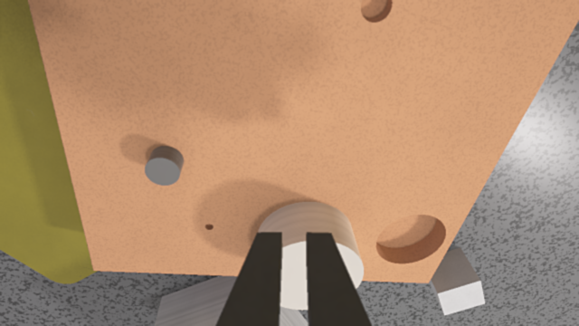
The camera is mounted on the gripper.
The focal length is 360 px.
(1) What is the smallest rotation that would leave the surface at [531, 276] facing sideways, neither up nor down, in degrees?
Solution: approx. 90°
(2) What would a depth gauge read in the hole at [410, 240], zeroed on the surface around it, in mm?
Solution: approx. 12 millimeters
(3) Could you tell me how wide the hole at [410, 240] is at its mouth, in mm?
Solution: approx. 38 millimeters
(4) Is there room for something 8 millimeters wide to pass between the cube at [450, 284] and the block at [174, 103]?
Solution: yes
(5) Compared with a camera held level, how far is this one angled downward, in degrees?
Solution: approx. 55°
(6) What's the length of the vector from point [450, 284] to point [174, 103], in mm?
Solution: approx. 193 millimeters
